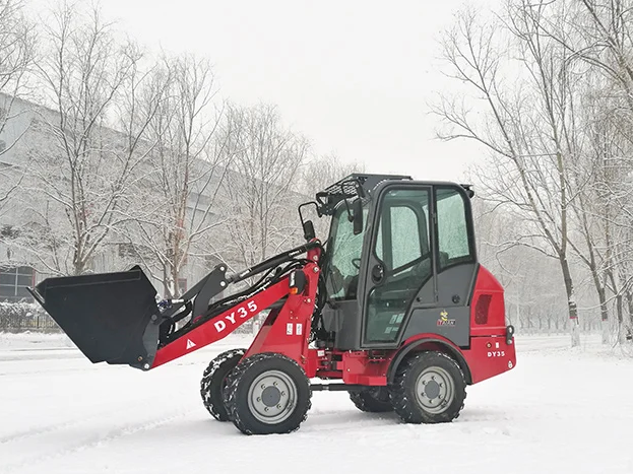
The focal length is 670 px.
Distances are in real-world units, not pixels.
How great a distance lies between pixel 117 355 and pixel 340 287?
2669 millimetres

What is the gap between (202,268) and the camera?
40.9 m

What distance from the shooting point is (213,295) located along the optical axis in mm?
7445

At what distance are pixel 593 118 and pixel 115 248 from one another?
21892mm

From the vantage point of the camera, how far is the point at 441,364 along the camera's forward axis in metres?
7.63

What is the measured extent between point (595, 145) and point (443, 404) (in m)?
20.3

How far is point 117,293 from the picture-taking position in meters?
6.73

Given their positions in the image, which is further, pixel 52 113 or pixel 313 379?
pixel 52 113

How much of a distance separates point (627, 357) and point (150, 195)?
19.3 meters

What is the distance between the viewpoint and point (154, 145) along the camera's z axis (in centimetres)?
2892

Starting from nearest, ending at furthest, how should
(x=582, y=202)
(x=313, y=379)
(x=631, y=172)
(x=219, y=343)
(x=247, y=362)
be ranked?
(x=247, y=362)
(x=313, y=379)
(x=631, y=172)
(x=582, y=202)
(x=219, y=343)

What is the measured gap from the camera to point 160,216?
27478 mm

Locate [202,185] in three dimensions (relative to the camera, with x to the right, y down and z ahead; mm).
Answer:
(-6299, -2866, 37231)

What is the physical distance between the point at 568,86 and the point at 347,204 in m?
21.4

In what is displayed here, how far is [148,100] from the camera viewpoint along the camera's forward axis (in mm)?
28185

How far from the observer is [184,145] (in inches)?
1204

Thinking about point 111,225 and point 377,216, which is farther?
point 111,225

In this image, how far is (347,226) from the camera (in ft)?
26.7

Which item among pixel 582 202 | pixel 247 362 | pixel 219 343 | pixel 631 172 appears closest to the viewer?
pixel 247 362

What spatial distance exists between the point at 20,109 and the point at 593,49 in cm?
2186

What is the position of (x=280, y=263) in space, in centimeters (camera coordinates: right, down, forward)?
(-41, 30, 770)

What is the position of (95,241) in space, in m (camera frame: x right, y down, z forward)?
(-8.32, 0.15, 25.19)

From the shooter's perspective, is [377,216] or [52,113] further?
[52,113]
